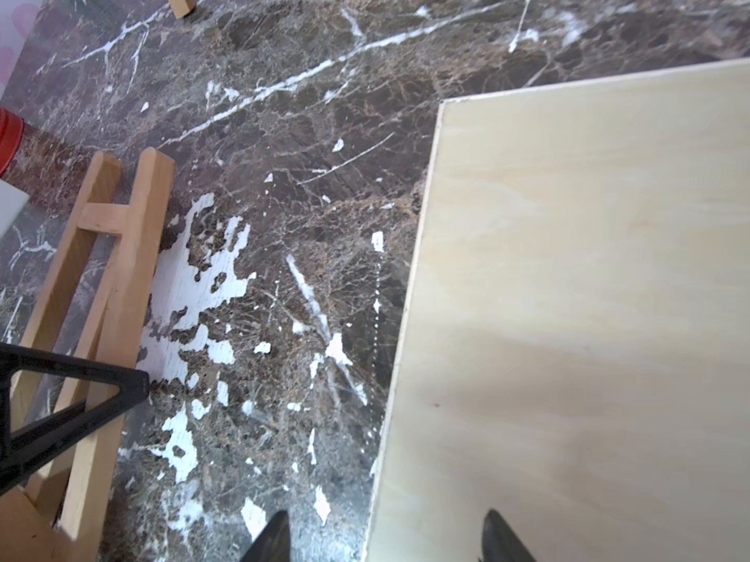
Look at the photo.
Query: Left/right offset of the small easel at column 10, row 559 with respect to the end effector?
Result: left by 17.3 cm
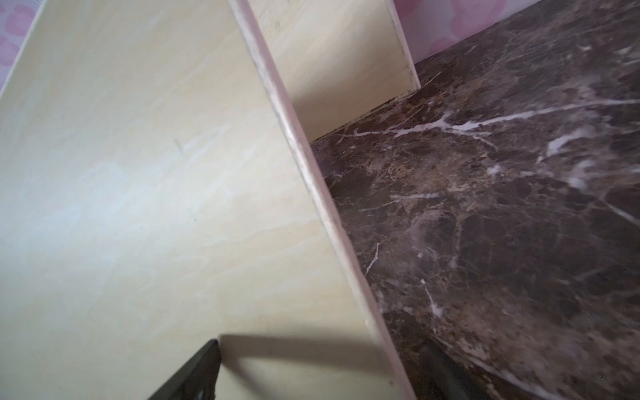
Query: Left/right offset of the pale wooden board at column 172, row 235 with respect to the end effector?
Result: left by 5.6 cm
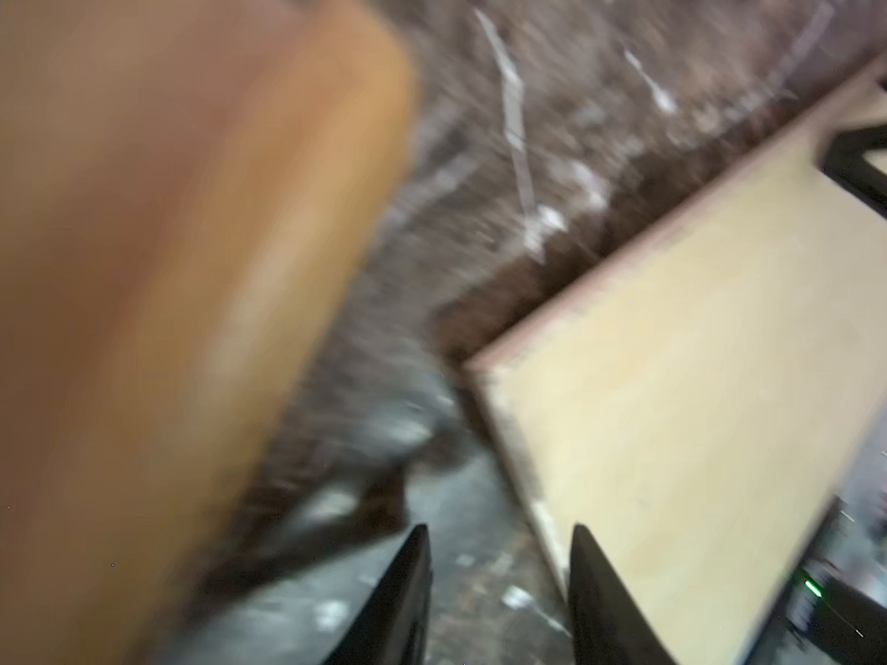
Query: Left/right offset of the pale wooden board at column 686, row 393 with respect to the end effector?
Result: right by 7.9 cm
